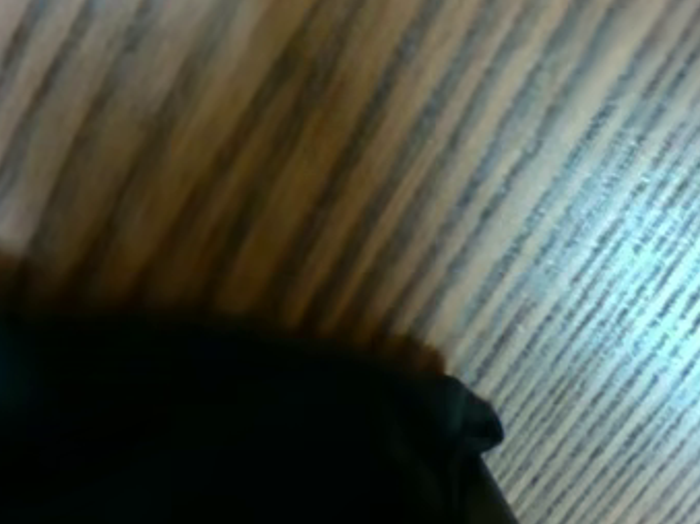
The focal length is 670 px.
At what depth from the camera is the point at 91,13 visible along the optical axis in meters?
0.07

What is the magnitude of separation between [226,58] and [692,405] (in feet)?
0.26

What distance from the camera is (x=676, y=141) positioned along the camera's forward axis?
7.8 cm

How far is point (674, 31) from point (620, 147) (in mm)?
15

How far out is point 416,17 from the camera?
0.07 metres

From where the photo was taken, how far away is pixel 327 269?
85 millimetres

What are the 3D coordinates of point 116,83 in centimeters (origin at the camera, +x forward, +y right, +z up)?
(7.7, -2.5, 2.0)

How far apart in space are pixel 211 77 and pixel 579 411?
0.07 m

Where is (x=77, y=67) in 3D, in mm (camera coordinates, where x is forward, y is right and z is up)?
(76, -29, 21)

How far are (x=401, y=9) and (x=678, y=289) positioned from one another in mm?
52

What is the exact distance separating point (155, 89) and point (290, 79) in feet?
0.05

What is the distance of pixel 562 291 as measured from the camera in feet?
0.28

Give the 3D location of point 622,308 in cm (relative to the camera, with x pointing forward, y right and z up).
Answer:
(8.7, 3.7, -0.6)

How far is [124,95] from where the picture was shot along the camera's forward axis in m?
0.08

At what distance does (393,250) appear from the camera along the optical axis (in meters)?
0.08

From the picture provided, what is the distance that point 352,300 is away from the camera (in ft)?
0.28

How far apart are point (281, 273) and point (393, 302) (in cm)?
1.5

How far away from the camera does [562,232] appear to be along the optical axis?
83mm
